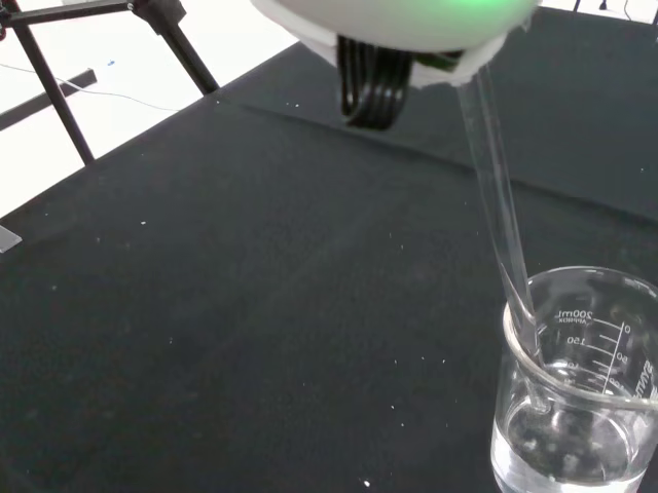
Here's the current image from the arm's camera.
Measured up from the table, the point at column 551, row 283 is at 4 in.
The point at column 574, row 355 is 2 in above the table.
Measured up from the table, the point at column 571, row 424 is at 3 in.
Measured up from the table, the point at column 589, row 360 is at 2 in.
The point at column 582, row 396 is 4 in above the table.
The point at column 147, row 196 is 0 in above the table.
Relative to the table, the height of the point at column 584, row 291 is 3 in.
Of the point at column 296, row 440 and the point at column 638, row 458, the point at column 638, row 458 is higher.
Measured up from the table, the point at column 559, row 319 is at 3 in.
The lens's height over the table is 11 in.
